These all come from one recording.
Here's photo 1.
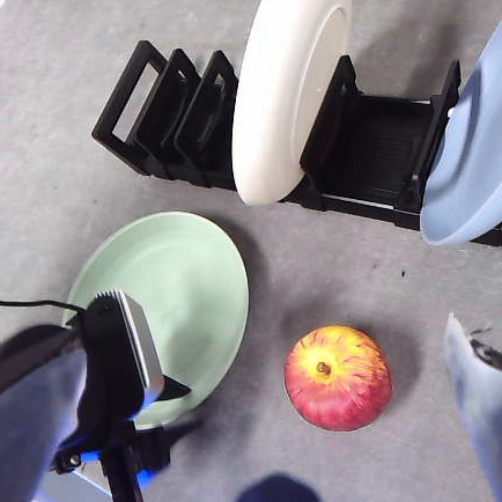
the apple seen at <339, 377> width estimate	73 mm.
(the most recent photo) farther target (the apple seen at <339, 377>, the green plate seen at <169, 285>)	The green plate.
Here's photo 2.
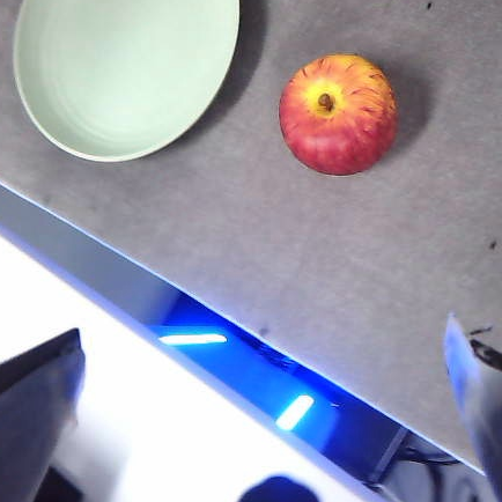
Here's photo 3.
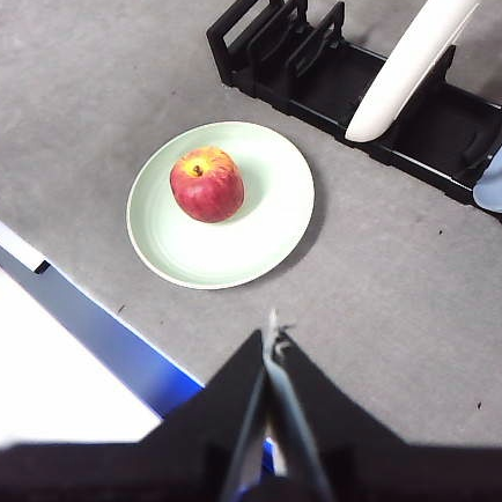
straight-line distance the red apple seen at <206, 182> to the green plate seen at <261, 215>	79 mm.
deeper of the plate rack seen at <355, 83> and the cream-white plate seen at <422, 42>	The plate rack.
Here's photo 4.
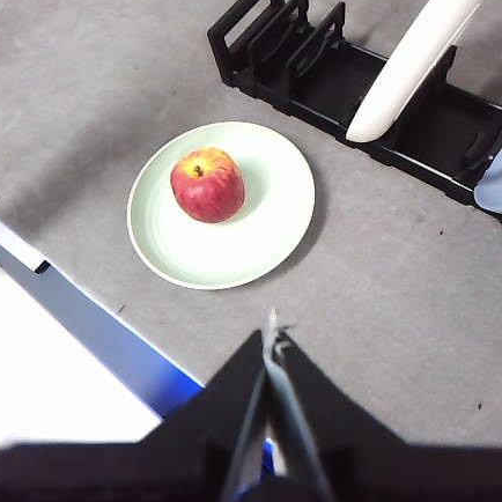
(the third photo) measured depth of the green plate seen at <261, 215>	550 mm.
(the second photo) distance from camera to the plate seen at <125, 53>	420 mm.
